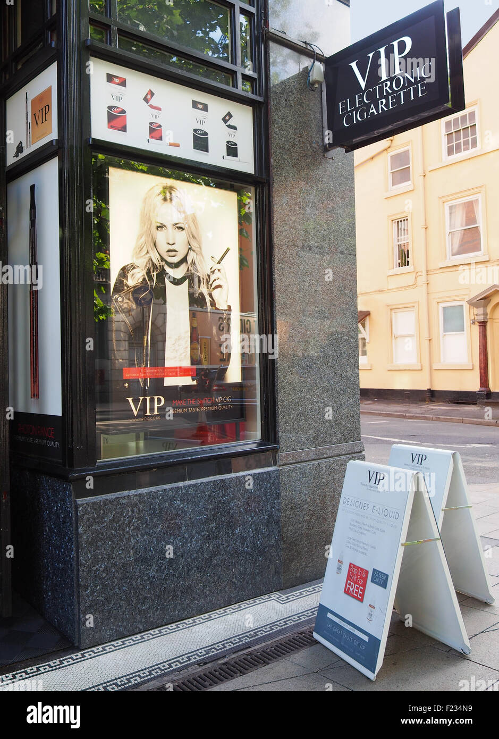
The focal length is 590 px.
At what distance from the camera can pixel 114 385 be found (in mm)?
4031

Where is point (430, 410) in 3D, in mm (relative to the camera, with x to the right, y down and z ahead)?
(5795, 1317, 18781)

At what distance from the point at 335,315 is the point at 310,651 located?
8.99 ft

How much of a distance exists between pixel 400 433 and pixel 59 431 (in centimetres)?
1157

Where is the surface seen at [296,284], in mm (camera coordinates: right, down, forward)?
(395, -708, 4906)

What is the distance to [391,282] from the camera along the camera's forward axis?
22.7m

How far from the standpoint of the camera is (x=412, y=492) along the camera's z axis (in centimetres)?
340

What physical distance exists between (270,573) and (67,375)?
219 centimetres

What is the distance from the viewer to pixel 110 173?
161 inches

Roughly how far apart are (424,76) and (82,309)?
9.57 ft

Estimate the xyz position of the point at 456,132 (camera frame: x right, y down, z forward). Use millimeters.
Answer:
(7212, -8238, 20438)

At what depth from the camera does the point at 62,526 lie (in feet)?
12.3

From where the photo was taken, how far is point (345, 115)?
15.8ft

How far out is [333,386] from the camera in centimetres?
514

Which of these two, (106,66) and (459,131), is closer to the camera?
(106,66)

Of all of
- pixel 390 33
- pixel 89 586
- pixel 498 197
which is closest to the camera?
pixel 89 586

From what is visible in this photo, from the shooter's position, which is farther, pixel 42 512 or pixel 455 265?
pixel 455 265

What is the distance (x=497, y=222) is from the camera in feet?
62.8

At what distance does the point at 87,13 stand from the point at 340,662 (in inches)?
171

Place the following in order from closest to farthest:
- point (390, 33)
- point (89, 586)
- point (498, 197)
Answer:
1. point (89, 586)
2. point (390, 33)
3. point (498, 197)

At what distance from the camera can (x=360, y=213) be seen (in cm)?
2436

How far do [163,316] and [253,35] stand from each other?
8.06 ft

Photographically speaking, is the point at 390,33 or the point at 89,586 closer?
the point at 89,586
